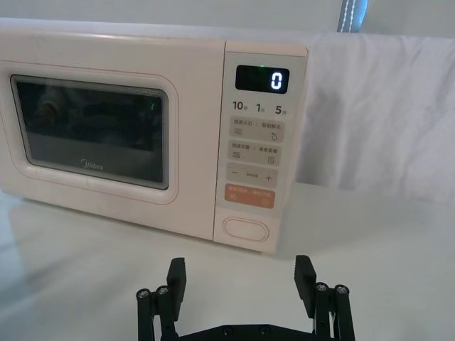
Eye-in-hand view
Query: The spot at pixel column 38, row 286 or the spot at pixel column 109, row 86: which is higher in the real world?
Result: The spot at pixel column 109, row 86 is higher.
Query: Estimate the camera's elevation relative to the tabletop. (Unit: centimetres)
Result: The camera is at 24.1 cm.
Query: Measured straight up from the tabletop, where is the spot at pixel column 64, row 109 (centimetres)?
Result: It's 15.8 cm up.
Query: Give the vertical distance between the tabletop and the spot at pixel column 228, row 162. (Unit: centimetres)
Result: Its height is 12.6 cm.
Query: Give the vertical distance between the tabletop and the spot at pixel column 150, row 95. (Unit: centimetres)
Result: It's 18.9 cm up.
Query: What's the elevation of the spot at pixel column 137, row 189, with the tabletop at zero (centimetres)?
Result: It's 6.6 cm up.
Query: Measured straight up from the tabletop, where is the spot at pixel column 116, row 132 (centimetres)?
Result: It's 13.7 cm up.
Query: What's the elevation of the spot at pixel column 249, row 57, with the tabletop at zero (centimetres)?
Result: It's 23.8 cm up.
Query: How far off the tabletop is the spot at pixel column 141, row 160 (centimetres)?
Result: Its height is 10.5 cm.
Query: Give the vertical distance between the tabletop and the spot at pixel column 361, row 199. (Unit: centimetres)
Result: Its height is 0.0 cm.
